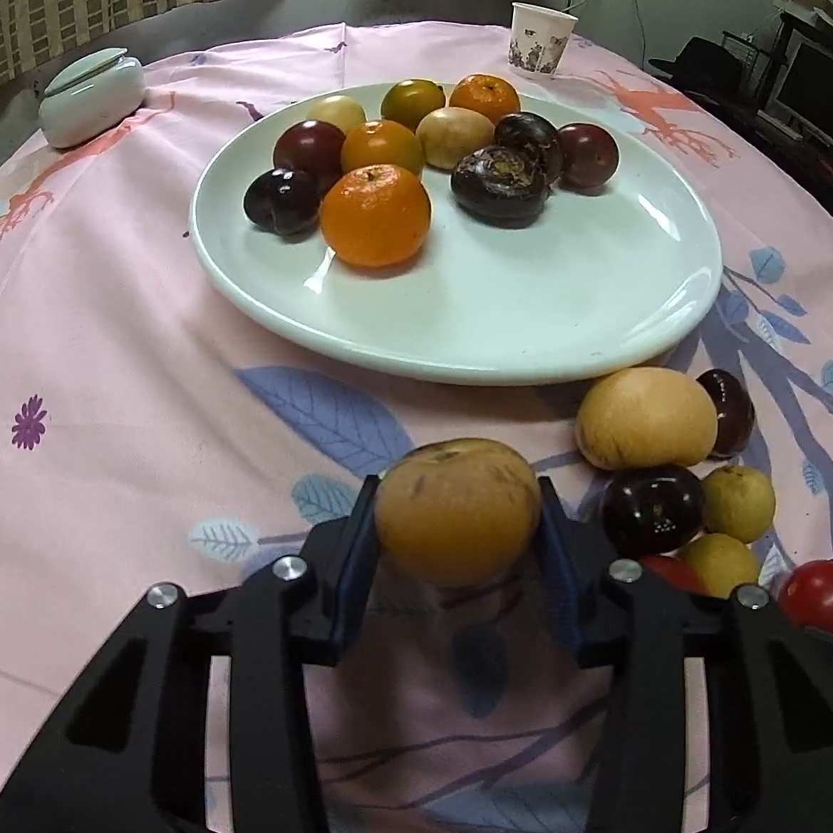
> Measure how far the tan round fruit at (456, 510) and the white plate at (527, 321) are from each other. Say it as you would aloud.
ten centimetres
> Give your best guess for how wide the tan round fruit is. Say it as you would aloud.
four centimetres
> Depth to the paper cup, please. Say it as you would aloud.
thirty-five centimetres
